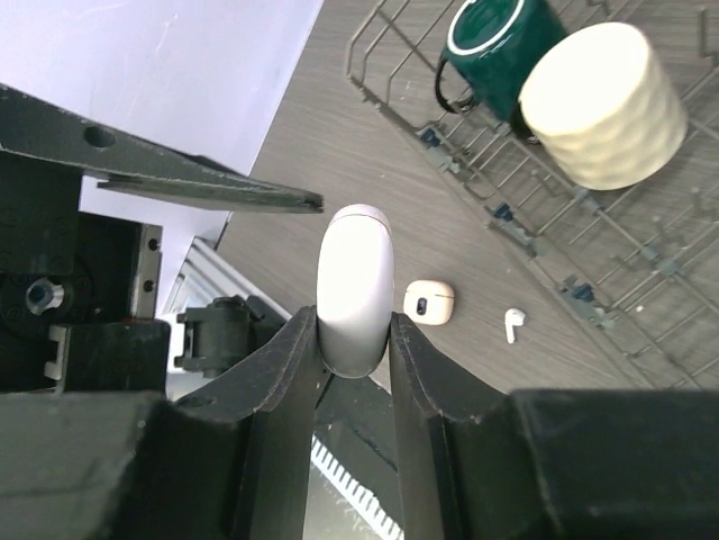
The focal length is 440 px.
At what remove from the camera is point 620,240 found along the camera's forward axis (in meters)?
0.368

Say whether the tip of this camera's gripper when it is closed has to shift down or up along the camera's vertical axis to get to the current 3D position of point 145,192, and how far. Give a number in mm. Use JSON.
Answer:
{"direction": "up", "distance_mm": 47}

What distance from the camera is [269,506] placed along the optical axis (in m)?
0.071

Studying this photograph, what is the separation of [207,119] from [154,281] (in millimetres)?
576

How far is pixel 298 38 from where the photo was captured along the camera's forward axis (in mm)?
734

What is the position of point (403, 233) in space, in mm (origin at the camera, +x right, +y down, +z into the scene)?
(49, -41, 507)

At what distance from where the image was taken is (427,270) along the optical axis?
479 mm

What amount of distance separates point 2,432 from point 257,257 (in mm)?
647

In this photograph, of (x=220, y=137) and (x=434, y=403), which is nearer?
(x=434, y=403)

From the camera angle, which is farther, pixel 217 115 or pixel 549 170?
pixel 217 115

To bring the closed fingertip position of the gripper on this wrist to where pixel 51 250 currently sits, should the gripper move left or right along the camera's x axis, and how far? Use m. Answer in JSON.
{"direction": "left", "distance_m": 0.113}

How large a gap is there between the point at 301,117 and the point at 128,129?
25.2 centimetres

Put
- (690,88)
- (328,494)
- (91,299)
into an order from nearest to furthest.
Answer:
(91,299), (690,88), (328,494)

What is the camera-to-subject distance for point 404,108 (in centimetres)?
54.2

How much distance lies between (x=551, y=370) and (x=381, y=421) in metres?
0.188

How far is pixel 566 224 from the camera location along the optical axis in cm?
39.4

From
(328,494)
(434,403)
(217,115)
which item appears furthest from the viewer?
(217,115)

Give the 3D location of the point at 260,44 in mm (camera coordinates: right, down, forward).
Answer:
(-165, -368, 714)

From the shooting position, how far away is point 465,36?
0.357m

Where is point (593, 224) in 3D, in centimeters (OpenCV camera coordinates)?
(19.3, -3.7, 36.3)

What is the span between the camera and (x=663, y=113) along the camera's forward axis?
0.286 meters

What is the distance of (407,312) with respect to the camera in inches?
18.14

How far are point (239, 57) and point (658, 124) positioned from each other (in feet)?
2.035

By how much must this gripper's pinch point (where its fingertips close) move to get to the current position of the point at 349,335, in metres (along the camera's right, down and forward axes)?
(0.000, 0.001, -0.022)

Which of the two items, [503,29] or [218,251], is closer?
[503,29]

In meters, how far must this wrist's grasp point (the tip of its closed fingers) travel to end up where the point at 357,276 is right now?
0.031

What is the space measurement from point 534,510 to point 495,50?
1.198ft
